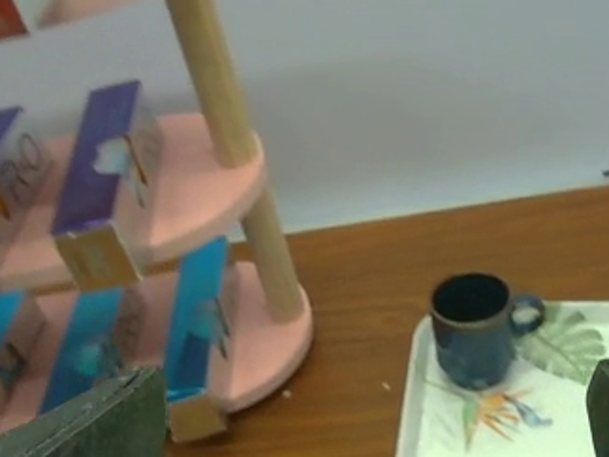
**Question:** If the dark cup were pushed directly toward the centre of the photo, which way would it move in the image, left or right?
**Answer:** Left.

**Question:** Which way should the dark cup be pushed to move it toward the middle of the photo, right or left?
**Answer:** Left.

